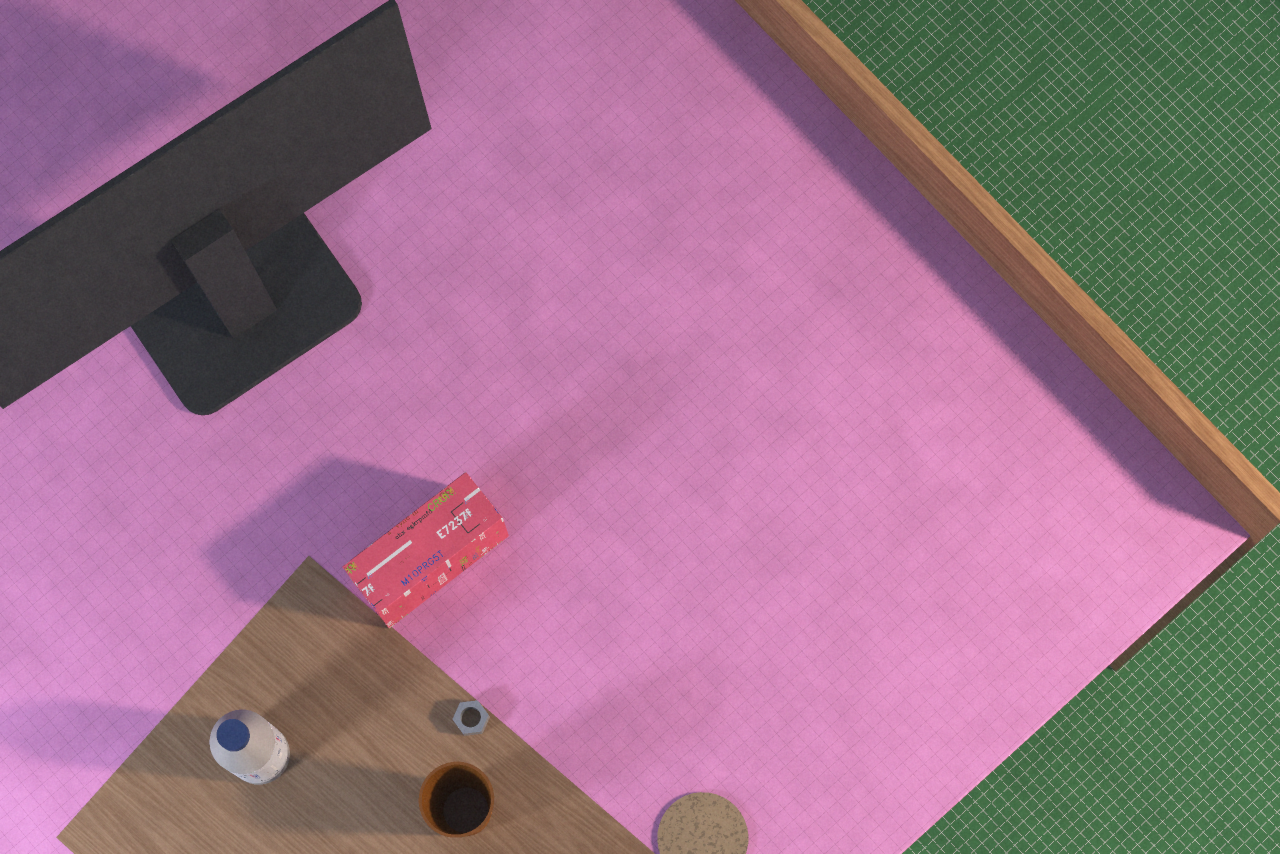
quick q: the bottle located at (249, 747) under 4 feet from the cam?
No
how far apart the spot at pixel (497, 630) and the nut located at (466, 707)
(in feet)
0.3 feet
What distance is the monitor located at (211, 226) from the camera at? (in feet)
8.0 feet
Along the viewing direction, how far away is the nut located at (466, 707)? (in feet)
8.5 feet
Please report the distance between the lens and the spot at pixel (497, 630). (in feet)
8.6 feet
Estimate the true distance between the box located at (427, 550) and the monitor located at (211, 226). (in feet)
1.3 feet
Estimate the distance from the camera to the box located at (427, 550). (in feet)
8.4 feet
